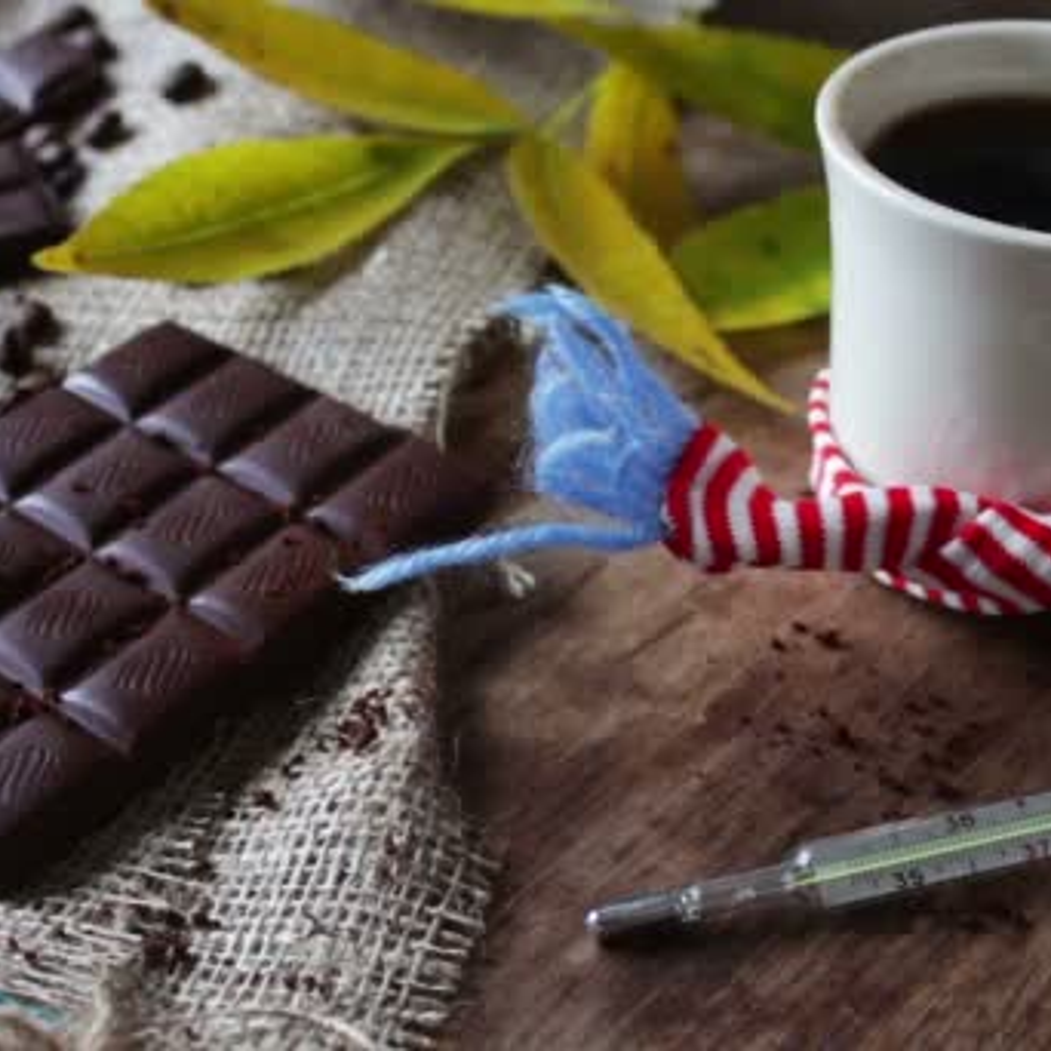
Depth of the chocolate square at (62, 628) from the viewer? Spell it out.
forty-one centimetres
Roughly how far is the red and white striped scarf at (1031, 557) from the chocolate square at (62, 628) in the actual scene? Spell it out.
fourteen centimetres
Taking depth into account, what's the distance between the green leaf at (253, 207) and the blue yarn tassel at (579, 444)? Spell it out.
eleven centimetres
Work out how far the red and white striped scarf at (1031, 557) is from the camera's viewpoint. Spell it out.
forty centimetres
